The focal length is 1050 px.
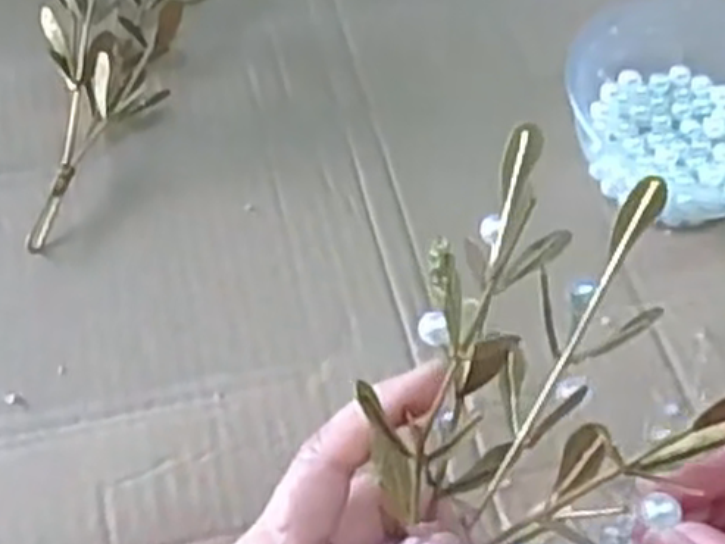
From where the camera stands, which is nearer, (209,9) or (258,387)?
(258,387)

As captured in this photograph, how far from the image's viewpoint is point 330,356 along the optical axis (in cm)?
42.3

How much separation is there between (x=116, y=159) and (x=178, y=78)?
5.2cm

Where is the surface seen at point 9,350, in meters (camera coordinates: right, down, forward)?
(-0.138, 0.031, 0.404)

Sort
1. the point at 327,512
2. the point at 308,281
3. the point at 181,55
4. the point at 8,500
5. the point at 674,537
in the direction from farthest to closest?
the point at 181,55 → the point at 308,281 → the point at 8,500 → the point at 327,512 → the point at 674,537

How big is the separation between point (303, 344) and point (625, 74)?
0.196 metres

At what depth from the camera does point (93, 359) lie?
16.04 inches

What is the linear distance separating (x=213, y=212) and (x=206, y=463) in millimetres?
113

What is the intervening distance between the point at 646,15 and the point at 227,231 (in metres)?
0.202

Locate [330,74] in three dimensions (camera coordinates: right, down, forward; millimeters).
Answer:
(-15, -93, 494)

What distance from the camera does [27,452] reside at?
38.6 cm

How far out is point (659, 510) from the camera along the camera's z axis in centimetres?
26.8

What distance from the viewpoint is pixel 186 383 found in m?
0.408

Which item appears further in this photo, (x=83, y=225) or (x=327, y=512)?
(x=83, y=225)

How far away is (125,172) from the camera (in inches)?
17.86

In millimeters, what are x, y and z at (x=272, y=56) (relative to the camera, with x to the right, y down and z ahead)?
(-43, -102, 494)

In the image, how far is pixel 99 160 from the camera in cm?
45.3

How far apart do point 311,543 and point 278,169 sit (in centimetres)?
20.7

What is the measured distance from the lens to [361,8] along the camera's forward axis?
517mm

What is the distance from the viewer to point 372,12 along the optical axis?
1.694 feet

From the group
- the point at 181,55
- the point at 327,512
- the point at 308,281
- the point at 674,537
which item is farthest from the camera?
the point at 181,55

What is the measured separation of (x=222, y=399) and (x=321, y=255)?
0.251 feet

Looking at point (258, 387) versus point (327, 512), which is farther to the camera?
point (258, 387)
